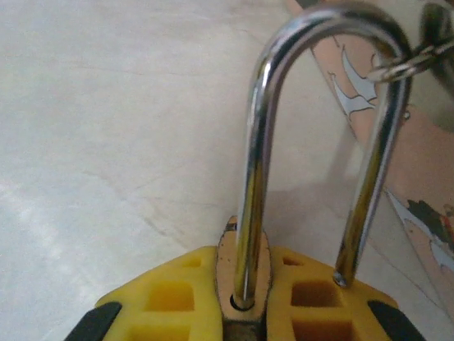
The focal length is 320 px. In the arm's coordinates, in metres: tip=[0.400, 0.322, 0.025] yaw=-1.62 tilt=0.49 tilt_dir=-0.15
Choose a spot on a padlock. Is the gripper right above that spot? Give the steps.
Padlock: at (240, 290)
Where the gripper would land: (241, 259)
Error right in the picture ≈ -0.002 m
Error up in the picture ≈ 0.004 m
Picture right, in the arm's axes = (cos(yaw), sin(yaw)) = (cos(-1.62), sin(-1.62)) = (-0.049, -0.999)
Picture up, in the arm's axes = (-sin(yaw), cos(yaw)) = (0.999, -0.049)
Move = error right × picture right + error up × picture up = -0.002 × (-0.049, -0.999) + 0.004 × (0.999, -0.049) = (0.004, 0.002) m
New position = tip + move = (0.400, 0.322) + (0.004, 0.002) = (0.404, 0.324) m
Distance to move = √(0.004² + 0.002²) = 0.004 m
Lined up (within 0.02 m)? 0.004 < 0.02, so yes
